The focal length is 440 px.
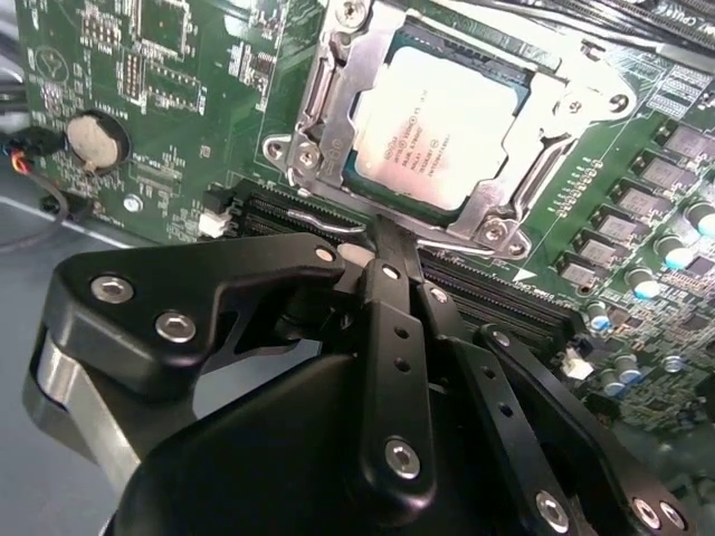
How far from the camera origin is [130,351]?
0.066 meters

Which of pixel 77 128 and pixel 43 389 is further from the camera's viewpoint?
pixel 77 128

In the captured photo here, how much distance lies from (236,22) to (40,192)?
12.0 cm

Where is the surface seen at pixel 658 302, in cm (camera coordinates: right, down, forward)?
(11.5, 1.4, 16.6)

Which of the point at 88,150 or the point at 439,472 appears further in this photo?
the point at 88,150

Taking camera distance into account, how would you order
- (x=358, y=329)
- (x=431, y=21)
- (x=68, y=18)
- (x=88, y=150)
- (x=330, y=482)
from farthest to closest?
(x=88, y=150), (x=68, y=18), (x=431, y=21), (x=358, y=329), (x=330, y=482)

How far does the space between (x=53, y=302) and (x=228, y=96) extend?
10.4 cm

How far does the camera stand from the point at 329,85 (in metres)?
0.138

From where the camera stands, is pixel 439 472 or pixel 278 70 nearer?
pixel 439 472

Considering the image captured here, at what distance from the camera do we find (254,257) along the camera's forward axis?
9.8cm

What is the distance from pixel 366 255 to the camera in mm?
135

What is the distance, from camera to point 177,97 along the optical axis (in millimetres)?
155

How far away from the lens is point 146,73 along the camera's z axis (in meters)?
0.152

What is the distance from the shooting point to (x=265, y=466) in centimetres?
6.2

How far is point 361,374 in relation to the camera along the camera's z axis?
0.081 m

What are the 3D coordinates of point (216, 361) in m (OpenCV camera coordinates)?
(-0.030, 0.021, 0.095)

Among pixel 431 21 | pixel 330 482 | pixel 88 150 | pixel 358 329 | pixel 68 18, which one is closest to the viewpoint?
pixel 330 482

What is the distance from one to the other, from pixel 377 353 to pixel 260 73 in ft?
0.350

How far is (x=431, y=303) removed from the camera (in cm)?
12.2

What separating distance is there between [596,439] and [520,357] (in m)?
0.026

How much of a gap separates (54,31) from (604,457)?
205mm

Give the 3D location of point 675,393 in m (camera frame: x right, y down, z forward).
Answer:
(0.139, 0.056, 0.190)
